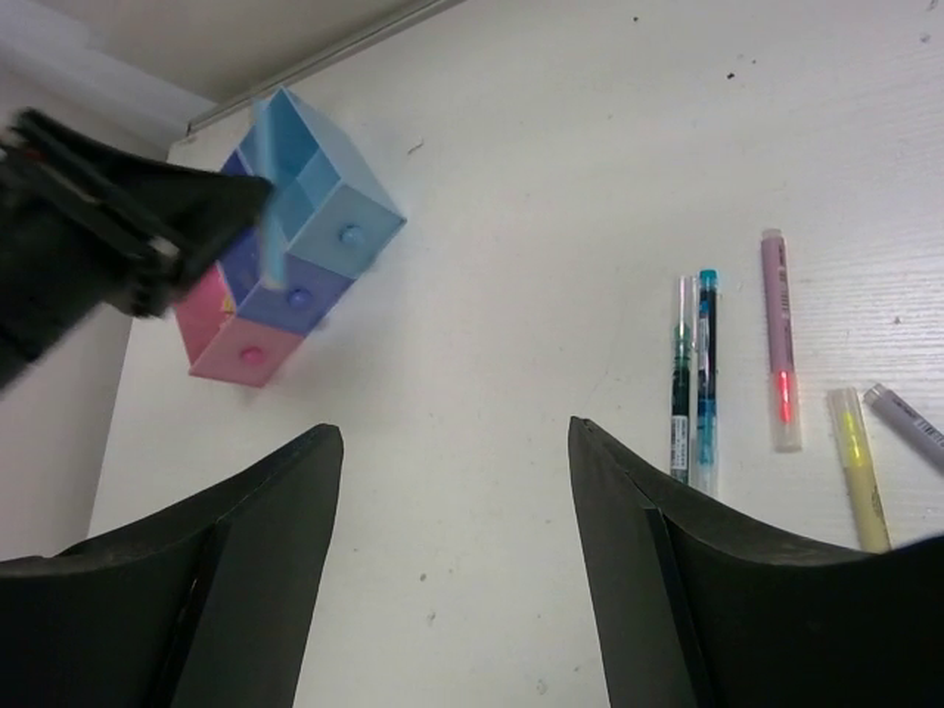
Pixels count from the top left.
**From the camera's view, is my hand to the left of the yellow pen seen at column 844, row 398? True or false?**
true

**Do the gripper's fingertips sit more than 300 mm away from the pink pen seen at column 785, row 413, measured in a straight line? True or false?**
false

